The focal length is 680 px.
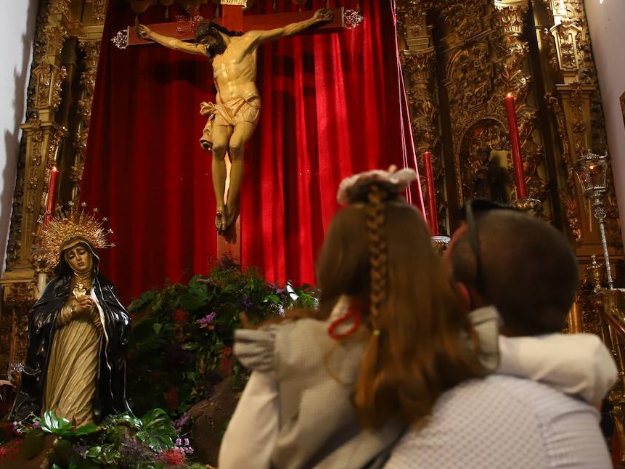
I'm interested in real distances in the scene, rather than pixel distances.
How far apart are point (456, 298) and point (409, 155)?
6.38 m

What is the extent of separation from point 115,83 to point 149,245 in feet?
7.00

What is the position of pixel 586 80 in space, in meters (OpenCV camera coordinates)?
(2.64, -1.48, 6.70)

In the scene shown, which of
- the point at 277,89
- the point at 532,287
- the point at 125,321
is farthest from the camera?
the point at 277,89

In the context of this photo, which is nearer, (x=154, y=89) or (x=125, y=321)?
(x=125, y=321)

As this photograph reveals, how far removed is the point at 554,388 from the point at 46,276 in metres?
4.95

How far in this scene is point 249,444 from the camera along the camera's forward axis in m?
1.19

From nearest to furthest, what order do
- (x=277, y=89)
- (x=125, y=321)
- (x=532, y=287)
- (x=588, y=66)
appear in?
(x=532, y=287) → (x=125, y=321) → (x=588, y=66) → (x=277, y=89)

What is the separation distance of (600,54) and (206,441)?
203 inches

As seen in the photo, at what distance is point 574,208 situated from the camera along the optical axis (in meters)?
6.40

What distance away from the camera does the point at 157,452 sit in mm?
3751

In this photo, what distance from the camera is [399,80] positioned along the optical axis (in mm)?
7700

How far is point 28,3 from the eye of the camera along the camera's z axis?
8.43 meters

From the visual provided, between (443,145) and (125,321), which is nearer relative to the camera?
(125,321)

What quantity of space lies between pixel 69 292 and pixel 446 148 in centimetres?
444

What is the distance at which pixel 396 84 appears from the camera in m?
7.82

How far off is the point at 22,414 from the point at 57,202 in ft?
12.3

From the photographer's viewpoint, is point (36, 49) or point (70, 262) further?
point (36, 49)

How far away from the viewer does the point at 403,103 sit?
301 inches

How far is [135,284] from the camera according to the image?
7.39 metres

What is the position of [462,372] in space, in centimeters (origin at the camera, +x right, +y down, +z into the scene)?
(24, 22, 109)

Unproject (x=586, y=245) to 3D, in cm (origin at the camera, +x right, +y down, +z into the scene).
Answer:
(242, 10, 615)

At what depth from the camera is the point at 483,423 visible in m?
1.05
